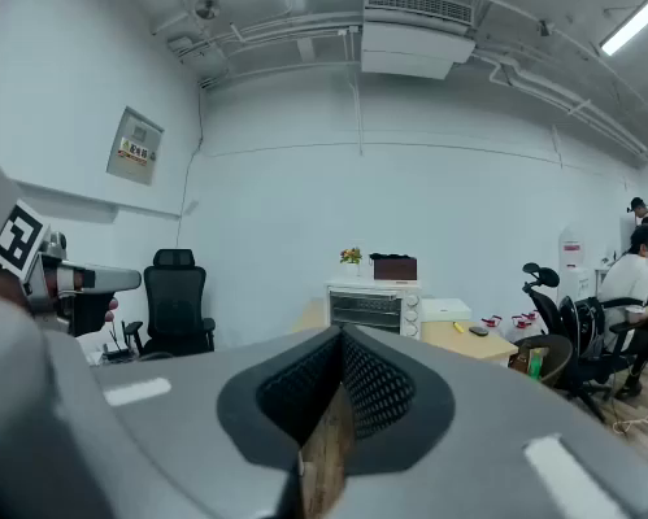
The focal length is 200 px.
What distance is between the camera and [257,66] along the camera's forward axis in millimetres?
1569

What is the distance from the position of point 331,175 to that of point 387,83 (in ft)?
4.14

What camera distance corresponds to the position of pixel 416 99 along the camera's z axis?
1.50m

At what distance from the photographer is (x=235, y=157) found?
5.888 ft

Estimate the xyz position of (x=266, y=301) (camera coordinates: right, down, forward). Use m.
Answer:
(-0.525, 0.392, 1.798)

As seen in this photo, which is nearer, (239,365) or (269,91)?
(239,365)

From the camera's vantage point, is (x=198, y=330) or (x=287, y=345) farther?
(x=198, y=330)

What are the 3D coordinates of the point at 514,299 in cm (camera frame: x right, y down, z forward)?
(188.7, 47.0, 145.7)

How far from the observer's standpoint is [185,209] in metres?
1.82

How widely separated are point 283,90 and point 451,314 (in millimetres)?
2564

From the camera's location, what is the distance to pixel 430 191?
5.078 feet

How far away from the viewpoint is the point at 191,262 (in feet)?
5.23

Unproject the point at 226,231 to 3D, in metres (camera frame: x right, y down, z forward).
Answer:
(-0.959, -0.255, 1.834)

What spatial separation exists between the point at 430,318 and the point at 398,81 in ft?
7.63

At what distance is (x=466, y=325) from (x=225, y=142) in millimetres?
2630

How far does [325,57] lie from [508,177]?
2.39 m

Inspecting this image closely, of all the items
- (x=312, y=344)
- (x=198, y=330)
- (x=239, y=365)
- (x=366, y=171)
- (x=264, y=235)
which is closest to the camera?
(x=239, y=365)

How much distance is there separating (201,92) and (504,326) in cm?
412.1

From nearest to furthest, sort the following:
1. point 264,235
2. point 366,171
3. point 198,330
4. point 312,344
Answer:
point 312,344, point 198,330, point 366,171, point 264,235

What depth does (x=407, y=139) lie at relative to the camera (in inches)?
61.13

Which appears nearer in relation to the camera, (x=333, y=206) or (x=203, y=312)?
(x=333, y=206)

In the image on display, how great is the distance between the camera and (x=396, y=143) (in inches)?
61.80

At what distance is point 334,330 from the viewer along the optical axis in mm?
108
